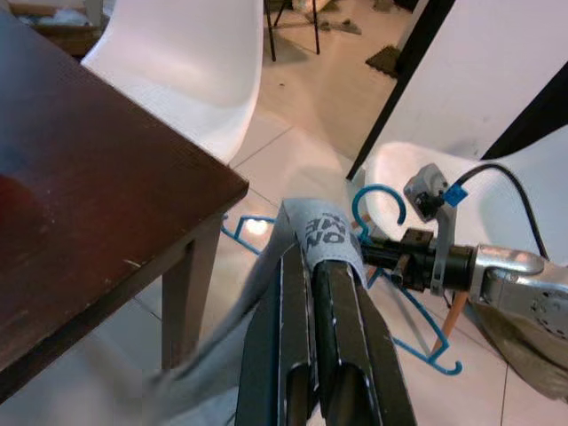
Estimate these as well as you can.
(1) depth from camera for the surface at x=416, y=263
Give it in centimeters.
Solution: 36.4
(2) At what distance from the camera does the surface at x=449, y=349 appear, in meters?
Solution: 1.107
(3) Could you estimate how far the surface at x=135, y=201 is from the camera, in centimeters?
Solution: 28.2
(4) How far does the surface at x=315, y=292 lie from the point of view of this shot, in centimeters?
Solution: 8.2
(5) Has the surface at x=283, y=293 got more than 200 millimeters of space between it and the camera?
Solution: no
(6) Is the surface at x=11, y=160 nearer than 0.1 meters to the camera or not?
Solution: no
